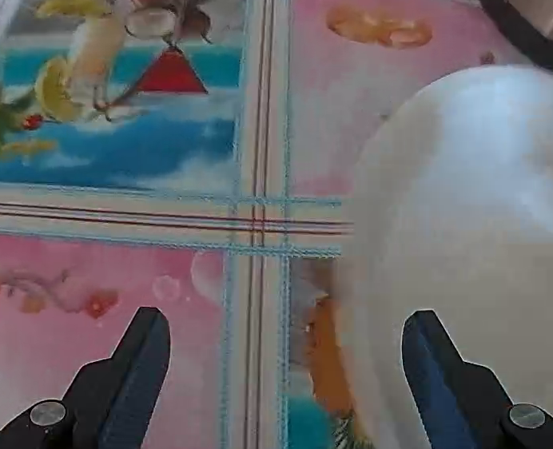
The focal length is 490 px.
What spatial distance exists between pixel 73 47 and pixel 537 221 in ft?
0.686

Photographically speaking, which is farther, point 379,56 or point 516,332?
point 379,56

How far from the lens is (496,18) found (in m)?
0.232

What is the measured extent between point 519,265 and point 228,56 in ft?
0.485

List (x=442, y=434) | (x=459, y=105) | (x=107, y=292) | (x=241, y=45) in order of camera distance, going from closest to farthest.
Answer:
(x=442, y=434) → (x=459, y=105) → (x=107, y=292) → (x=241, y=45)

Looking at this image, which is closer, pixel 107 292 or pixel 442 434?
pixel 442 434

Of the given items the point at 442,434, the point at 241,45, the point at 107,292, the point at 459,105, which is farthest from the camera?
the point at 241,45

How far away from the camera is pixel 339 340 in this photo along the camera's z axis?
164 mm

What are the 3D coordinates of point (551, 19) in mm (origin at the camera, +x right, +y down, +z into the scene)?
(136, -100, 201)

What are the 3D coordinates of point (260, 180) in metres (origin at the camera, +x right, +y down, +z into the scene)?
(-0.006, -0.017, 0.184)

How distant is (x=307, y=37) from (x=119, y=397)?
18.3cm

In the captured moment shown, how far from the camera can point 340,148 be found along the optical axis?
19.3cm

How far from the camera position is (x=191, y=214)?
0.580ft

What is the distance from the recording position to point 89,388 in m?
0.084

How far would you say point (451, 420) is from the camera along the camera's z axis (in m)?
0.081

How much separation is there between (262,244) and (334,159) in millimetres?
46

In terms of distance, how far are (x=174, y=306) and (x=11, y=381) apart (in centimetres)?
6.5

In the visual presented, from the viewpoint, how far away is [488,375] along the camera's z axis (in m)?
0.086

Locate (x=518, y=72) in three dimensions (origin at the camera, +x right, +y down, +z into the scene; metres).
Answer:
(0.081, -0.050, 0.145)

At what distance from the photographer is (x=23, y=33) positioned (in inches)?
8.14

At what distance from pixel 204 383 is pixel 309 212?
0.072 metres

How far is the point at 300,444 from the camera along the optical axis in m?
0.148

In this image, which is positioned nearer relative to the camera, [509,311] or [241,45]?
[509,311]
